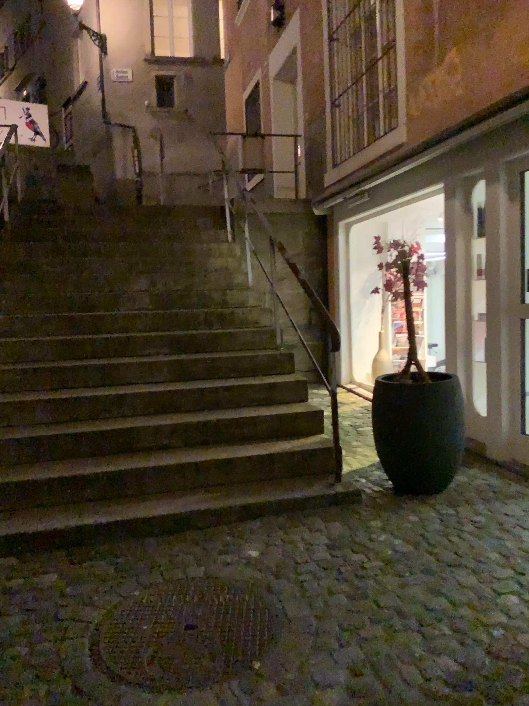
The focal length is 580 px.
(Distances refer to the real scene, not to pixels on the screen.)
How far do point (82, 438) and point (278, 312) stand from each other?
5.91ft

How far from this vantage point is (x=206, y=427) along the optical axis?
12.4 ft

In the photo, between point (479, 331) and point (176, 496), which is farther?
point (479, 331)

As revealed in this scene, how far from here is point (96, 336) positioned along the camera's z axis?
14.6 ft

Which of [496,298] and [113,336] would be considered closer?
[496,298]

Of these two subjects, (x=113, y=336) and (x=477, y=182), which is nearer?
(x=477, y=182)

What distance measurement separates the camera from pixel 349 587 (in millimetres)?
2436

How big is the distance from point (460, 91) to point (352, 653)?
3659 millimetres

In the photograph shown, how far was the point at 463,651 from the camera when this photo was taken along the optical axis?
1.98 meters

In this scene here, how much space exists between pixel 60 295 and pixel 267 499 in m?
2.71

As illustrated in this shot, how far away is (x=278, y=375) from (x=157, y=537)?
5.50 ft

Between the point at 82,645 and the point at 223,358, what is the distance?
2549mm

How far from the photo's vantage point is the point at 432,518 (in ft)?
9.99

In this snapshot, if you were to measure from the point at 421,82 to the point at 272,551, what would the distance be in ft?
12.0

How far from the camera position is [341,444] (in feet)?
14.7

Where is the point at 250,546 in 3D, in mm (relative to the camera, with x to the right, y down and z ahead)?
(-62, 983, 2859)

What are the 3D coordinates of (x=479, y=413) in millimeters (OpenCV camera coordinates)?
(1590, 503, 4293)

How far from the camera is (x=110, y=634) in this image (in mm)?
2186

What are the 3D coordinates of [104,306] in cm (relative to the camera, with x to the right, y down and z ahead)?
(-131, -32, 484)

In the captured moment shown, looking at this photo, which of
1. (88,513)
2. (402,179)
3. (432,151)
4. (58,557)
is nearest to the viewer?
(58,557)

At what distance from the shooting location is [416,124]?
14.7ft

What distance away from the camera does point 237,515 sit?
3.19 metres

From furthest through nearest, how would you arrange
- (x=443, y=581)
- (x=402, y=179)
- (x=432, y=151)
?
(x=402, y=179) > (x=432, y=151) > (x=443, y=581)
